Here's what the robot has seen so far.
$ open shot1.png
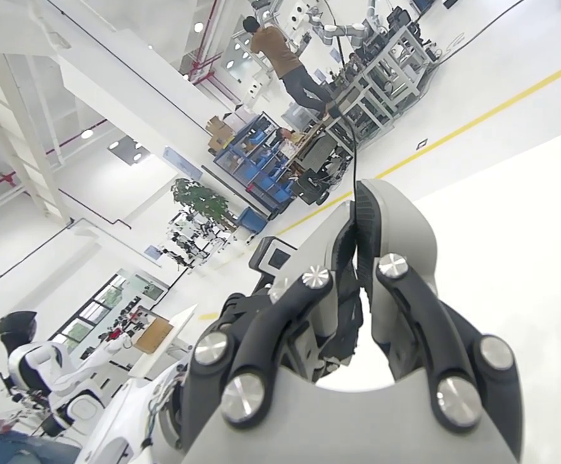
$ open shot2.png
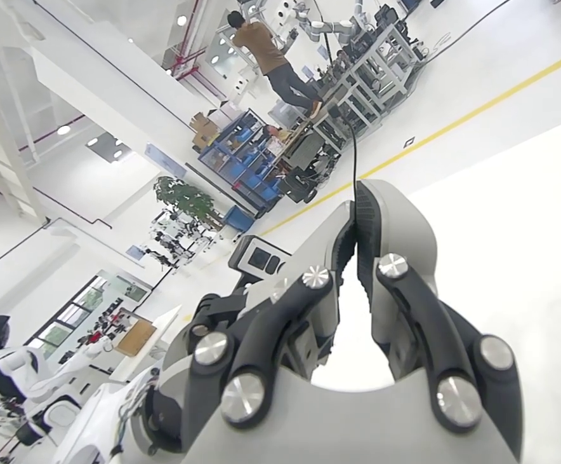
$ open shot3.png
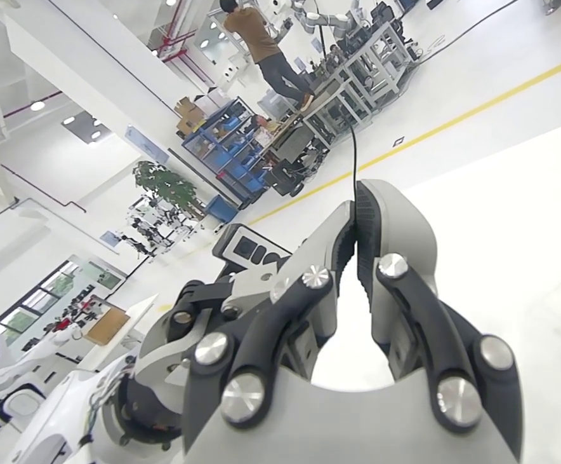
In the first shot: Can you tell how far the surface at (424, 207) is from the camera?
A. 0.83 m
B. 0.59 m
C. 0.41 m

B

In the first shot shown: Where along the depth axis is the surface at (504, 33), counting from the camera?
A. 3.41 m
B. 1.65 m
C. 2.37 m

C

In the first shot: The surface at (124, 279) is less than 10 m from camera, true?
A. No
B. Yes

B

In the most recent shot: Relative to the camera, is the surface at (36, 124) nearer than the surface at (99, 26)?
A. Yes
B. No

B

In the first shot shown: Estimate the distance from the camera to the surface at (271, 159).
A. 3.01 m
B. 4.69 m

B

